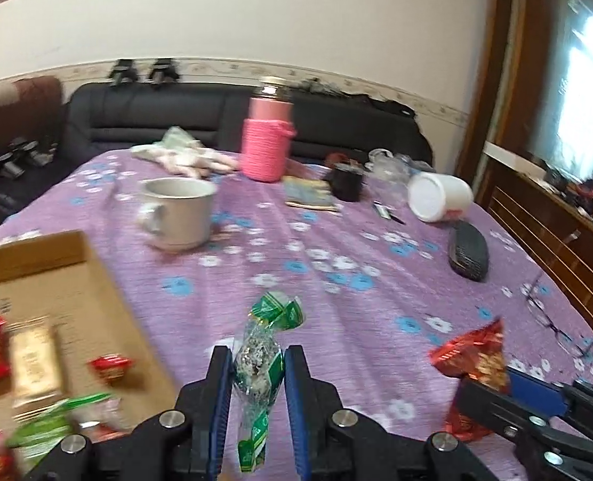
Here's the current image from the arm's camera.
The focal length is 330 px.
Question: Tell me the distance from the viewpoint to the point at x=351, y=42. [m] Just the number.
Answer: 1.5

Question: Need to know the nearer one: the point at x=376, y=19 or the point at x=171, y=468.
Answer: point at x=171, y=468

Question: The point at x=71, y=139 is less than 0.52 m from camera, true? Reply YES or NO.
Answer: NO

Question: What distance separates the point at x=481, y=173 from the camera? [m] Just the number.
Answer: 1.5

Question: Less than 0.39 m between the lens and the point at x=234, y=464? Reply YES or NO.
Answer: YES

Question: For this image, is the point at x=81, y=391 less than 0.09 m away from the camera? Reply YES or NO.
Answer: NO

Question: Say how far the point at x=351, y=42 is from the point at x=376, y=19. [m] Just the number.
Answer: 0.2

